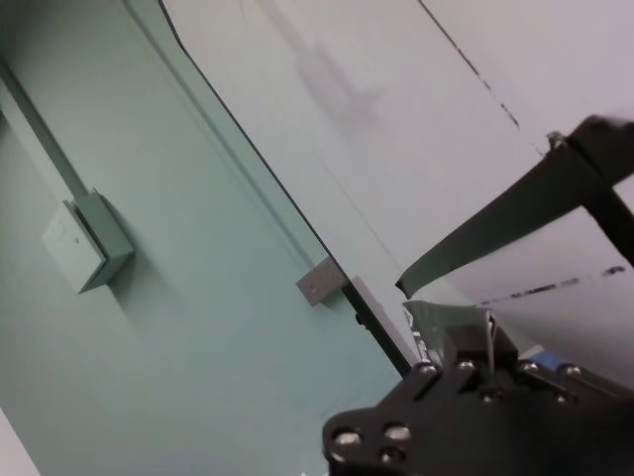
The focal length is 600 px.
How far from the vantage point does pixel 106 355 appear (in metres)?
2.23

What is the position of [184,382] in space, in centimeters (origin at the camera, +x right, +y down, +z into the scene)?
(-47.5, 45.8, 202.8)

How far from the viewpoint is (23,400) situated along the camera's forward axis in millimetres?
2627

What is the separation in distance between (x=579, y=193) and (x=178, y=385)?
2.03 metres

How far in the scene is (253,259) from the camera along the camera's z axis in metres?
1.75

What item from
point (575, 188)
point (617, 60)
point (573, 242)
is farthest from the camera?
point (573, 242)

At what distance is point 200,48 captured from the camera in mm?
674

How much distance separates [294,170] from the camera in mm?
618

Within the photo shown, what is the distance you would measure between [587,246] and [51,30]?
2131 millimetres

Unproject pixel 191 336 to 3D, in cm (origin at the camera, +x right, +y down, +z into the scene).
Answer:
(-43.7, 29.5, 196.0)

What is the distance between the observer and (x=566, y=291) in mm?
205

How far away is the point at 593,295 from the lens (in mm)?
188

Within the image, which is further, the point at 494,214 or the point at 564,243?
the point at 494,214

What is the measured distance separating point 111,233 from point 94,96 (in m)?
0.44

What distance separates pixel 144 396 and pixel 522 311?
6.906 feet

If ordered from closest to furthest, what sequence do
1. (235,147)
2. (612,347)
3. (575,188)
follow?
(575,188), (612,347), (235,147)

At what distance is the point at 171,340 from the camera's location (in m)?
2.02

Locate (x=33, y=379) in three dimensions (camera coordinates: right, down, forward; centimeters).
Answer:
(-123.2, 56.0, 254.8)

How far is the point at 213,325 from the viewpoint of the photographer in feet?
6.21

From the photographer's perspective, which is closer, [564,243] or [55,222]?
[564,243]

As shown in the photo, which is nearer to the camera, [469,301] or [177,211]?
[469,301]

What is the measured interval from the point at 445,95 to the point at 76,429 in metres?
2.61

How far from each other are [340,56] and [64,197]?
2.01 metres
